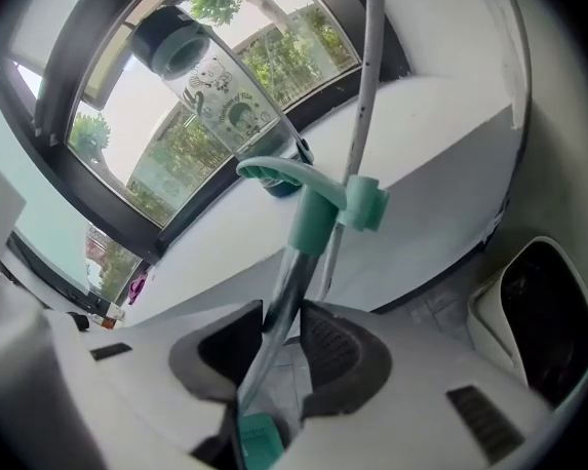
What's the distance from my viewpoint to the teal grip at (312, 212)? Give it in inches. roughly 3.2 in
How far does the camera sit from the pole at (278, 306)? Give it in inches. roughly 3.8 in
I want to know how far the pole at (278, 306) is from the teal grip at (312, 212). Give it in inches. roughly 2.5 in
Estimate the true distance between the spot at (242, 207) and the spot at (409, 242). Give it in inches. roughly 9.1 in
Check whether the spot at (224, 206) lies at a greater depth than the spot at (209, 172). nope
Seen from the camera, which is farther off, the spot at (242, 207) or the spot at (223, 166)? the spot at (223, 166)
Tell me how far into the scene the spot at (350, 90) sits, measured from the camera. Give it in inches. roughly 10.1 in
